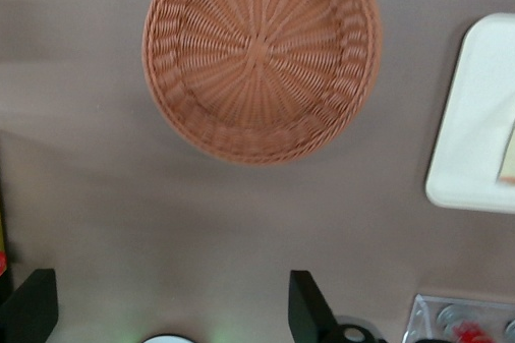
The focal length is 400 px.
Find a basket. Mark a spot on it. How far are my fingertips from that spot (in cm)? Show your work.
Where the fingertips would meet: at (176, 276), depth: about 16.3 cm
Basket: at (263, 41), depth: about 52.5 cm
Ahead = object depth - fingertip depth = 52.5 - 16.3 = 36.2 cm
Right of the fingertips: about 8.9 cm
Down from the fingertips: about -19.7 cm
Straight-line distance = sqrt(ahead^2 + right^2 + down^2) = sqrt(36.2^2 + 8.9^2 + (-19.7)^2) = 42.2 cm
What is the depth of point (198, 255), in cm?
65.9
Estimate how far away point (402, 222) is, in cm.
60.1
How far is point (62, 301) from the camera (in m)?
0.719
